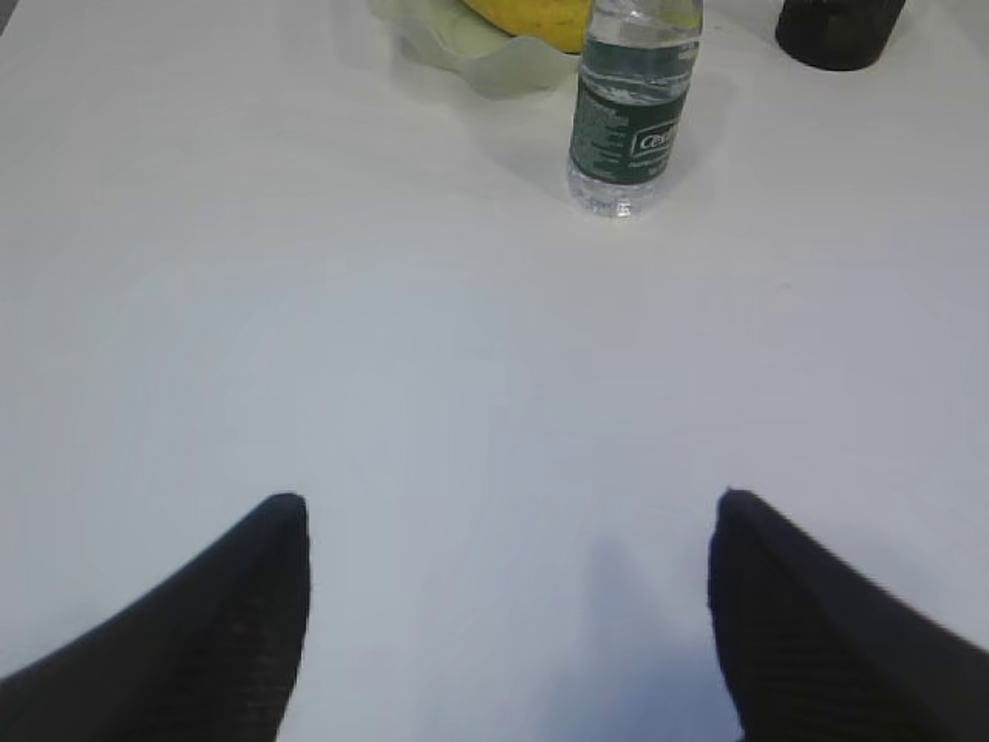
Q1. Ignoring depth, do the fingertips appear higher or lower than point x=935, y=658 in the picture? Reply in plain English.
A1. The fingertips are higher in the picture.

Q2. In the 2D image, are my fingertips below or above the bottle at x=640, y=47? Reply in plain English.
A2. The fingertips appear below the bottle at x=640, y=47 in the 2D image.

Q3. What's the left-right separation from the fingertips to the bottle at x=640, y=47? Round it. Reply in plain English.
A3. Approximately 3 in to the right.

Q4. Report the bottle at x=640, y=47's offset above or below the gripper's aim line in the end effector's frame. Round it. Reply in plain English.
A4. The bottle at x=640, y=47 is 3 in up.

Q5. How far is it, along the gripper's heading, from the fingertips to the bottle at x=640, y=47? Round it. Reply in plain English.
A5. 12 in along the approach axis.

